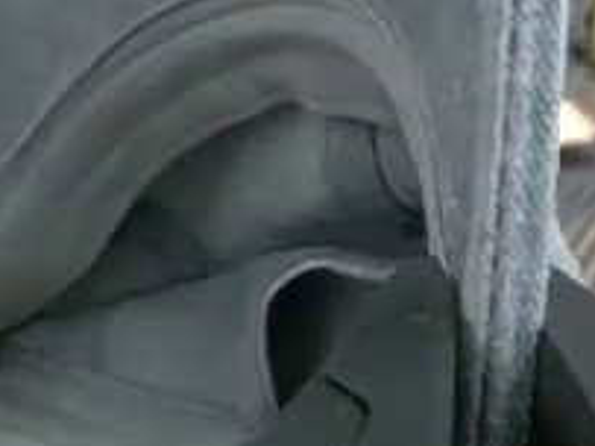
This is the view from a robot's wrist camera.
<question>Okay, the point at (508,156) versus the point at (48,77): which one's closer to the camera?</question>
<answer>The point at (508,156)</answer>
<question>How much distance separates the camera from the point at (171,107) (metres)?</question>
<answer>Roughly 0.173 metres</answer>
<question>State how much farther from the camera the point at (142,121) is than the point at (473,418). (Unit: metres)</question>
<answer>Roughly 0.089 metres</answer>
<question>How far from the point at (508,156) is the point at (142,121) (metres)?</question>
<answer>Roughly 0.102 metres</answer>
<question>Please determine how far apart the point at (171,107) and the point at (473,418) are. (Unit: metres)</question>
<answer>Roughly 0.102 metres</answer>
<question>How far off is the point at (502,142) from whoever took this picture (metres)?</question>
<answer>Roughly 0.086 metres</answer>
